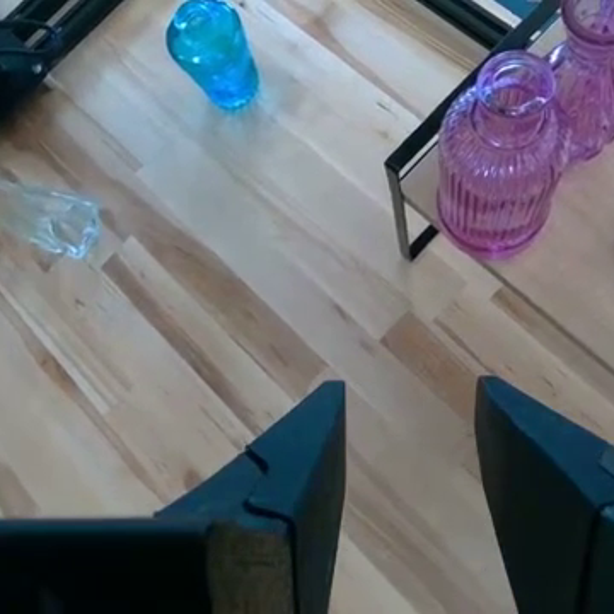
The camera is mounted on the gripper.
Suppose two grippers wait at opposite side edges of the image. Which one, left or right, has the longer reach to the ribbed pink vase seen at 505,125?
Left.
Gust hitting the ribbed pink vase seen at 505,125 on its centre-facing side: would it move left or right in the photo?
Right.
